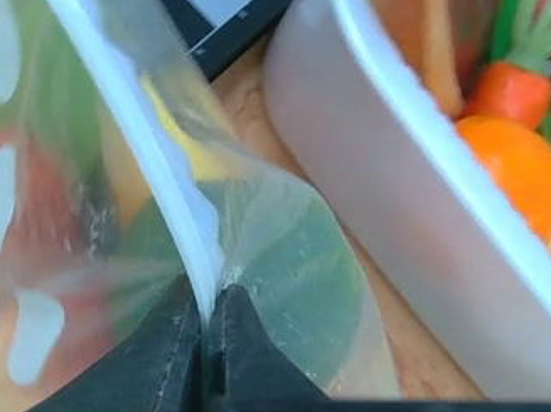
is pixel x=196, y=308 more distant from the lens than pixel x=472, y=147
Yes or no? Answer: no
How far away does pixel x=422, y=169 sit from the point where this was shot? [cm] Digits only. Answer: 30.7
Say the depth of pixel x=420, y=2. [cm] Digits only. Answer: 26.3
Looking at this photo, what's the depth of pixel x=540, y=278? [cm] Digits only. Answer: 28.0
